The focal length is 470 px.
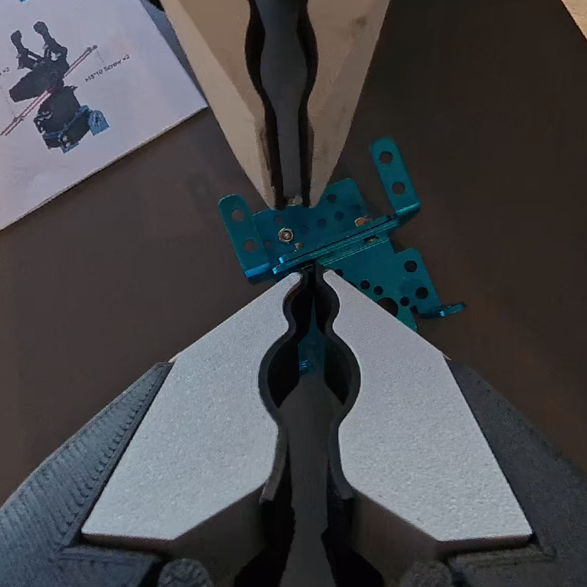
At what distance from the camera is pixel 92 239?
0.651 feet

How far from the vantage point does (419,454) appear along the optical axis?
74 mm

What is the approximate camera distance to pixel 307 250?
14.3cm

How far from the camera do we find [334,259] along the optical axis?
15.1 cm

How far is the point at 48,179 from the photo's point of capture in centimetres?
21.1

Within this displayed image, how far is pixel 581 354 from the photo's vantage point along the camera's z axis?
5.93 inches

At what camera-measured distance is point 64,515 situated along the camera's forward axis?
0.07 metres

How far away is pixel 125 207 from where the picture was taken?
20.0 centimetres

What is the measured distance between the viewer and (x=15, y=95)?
0.753ft
